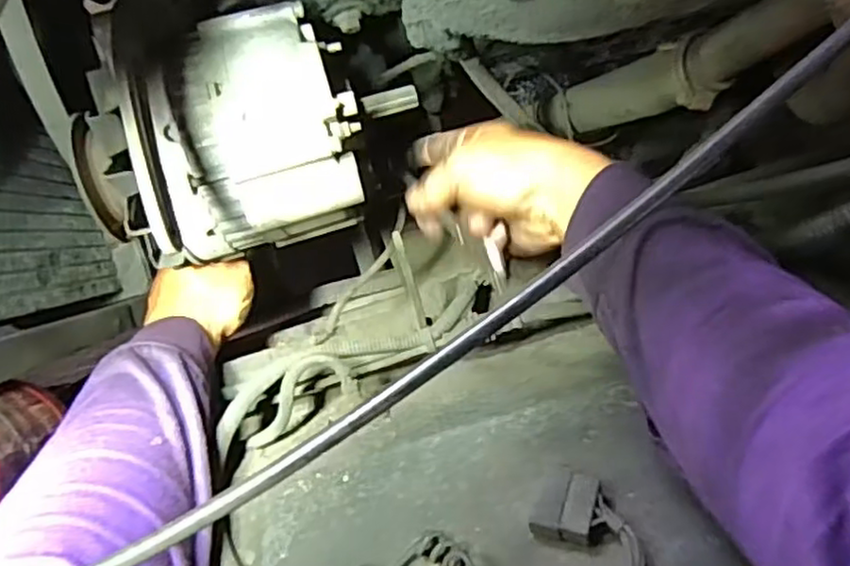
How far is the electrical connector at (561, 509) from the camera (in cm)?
32.6
